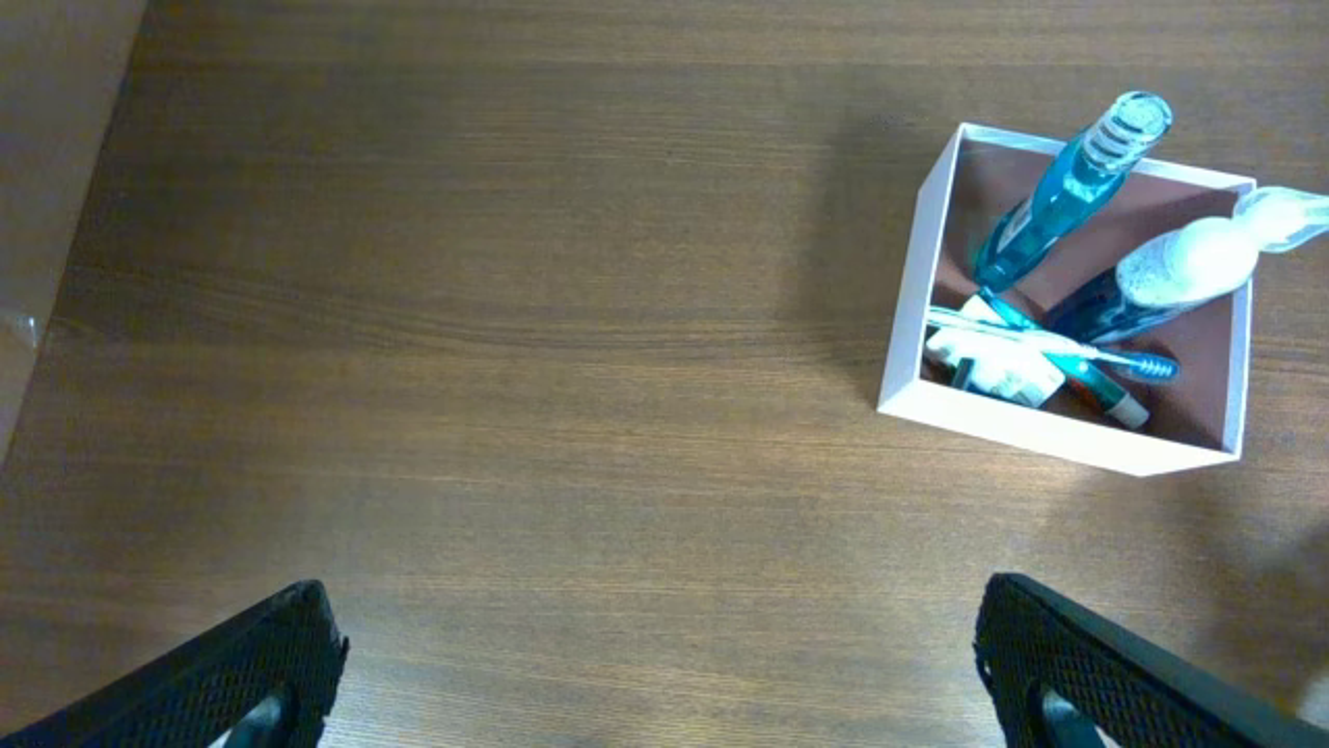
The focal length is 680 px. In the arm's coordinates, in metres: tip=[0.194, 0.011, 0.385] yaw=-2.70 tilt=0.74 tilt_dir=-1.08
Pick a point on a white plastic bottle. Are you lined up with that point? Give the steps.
White plastic bottle: at (1192, 262)
Going straight down, the gripper lands at: (694, 581)
Gap right in the picture ≈ 0.295 m
Gap up in the picture ≈ 0.179 m
Picture right, in the arm's axes = (cos(yaw), sin(yaw)) = (cos(-2.70), sin(-2.70)) = (-0.904, -0.427)
Picture up, in the arm's axes = (-sin(yaw), cos(yaw)) = (0.427, -0.904)
Move = gap right × picture right + gap up × picture up = 0.295 × (-0.904, -0.427) + 0.179 × (0.427, -0.904) = (-0.190, -0.288) m
New position = tip + move = (0.194, 0.011) + (-0.190, -0.288) = (0.004, -0.277) m
Length of the move = √((-0.190)² + (-0.288)²) = 0.345 m
Lined up (within 0.02 m)? 0.345 ≥ 0.02, so no
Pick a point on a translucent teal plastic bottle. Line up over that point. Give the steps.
Translucent teal plastic bottle: at (1091, 167)
Going straight down, the gripper lands at: (694, 581)
Gap right in the picture ≈ 0.235 m
Gap up in the picture ≈ 0.233 m
Picture right, in the arm's axes = (cos(yaw), sin(yaw)) = (cos(-2.70), sin(-2.70)) = (-0.904, -0.427)
Picture up, in the arm's axes = (-sin(yaw), cos(yaw)) = (0.427, -0.904)
Move = gap right × picture right + gap up × picture up = 0.235 × (-0.904, -0.427) + 0.233 × (0.427, -0.904) = (-0.113, -0.311) m
New position = tip + move = (0.194, 0.011) + (-0.113, -0.311) = (0.081, -0.300) m
Length of the move = √((-0.113)² + (-0.311)²) = 0.331 m
Lined up to begin with (within 0.02 m)? 0.331 ≥ 0.02, so no
